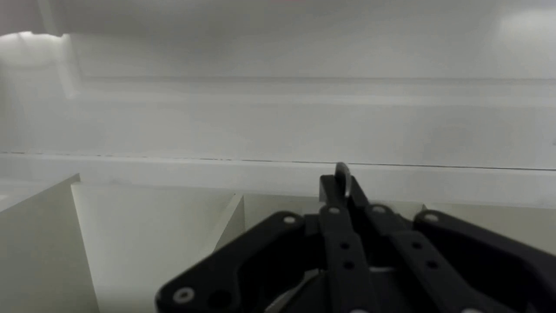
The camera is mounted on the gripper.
From where this photo was taken, how far away is the surface at x=337, y=53?
A) 0.52 m
B) 0.26 m
A

Roughly how far is the surface at x=114, y=278 from the surface at x=357, y=173 in the actual scene?
A) 1.29 m
B) 0.63 m
C) 0.44 m
D) 0.90 m
C

Does the surface at x=265, y=55 appear closer to the camera than the surface at x=64, y=230 in this picture?
A) No
B) Yes
A

